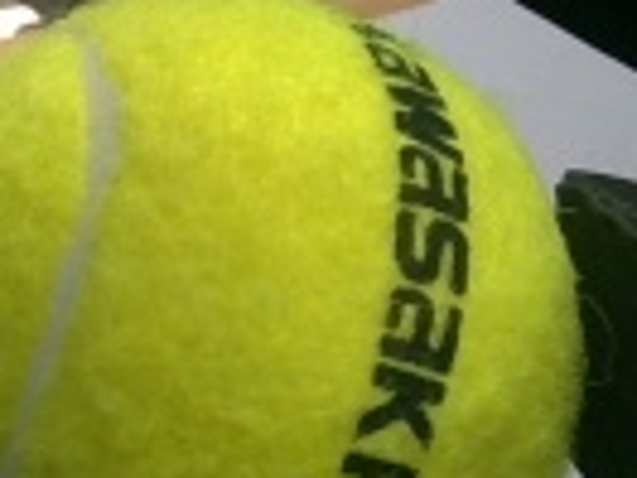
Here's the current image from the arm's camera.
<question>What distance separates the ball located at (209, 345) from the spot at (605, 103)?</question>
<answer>About 597 millimeters.</answer>
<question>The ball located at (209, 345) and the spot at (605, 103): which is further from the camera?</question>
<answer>The spot at (605, 103).</answer>
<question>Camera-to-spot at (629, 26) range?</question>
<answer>About 1377 millimeters.</answer>
